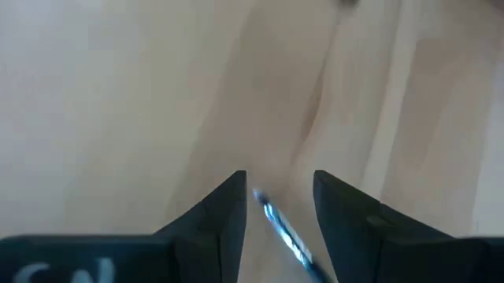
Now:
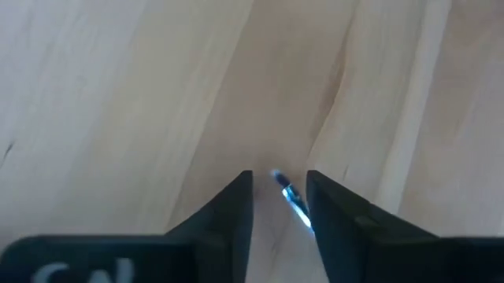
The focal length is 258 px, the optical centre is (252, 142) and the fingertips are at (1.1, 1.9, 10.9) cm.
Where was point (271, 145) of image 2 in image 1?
[257, 158]
